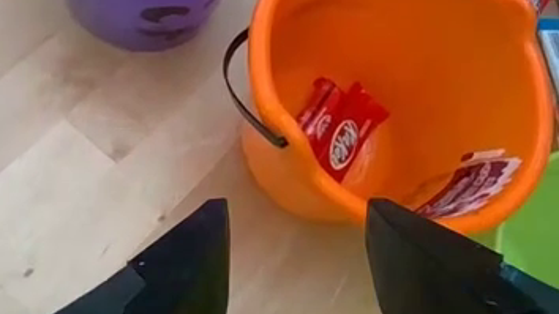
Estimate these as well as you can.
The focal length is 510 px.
the spot at (291, 109)-the spot at (315, 177) closer to camera ... spot at (315, 177)
the spot at (463, 216) observed depth (cm) ... 25
the spot at (379, 22) camera depth (cm) ... 33
